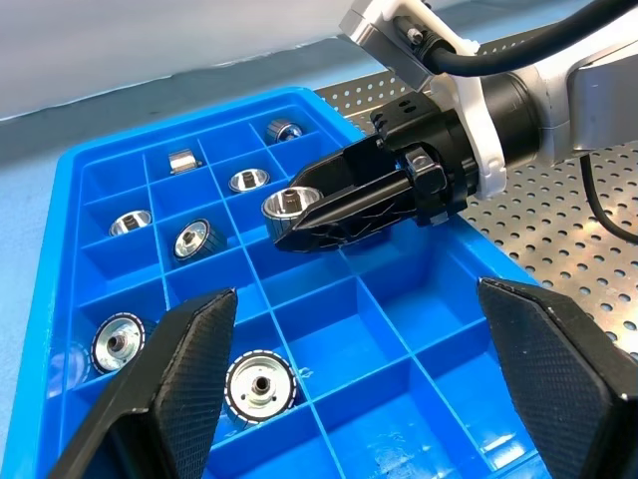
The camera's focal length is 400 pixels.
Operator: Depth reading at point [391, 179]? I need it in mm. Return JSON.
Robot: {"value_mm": 184}
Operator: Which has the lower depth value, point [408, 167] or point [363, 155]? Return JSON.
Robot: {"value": "point [408, 167]"}
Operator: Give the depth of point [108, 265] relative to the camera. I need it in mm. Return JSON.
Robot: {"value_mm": 261}
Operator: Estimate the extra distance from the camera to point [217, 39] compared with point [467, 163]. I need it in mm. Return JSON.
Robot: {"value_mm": 396}
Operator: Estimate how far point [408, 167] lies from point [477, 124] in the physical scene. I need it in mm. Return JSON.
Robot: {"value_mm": 34}
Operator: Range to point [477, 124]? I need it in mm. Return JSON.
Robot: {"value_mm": 169}
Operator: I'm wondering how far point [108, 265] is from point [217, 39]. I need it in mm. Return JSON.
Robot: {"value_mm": 443}
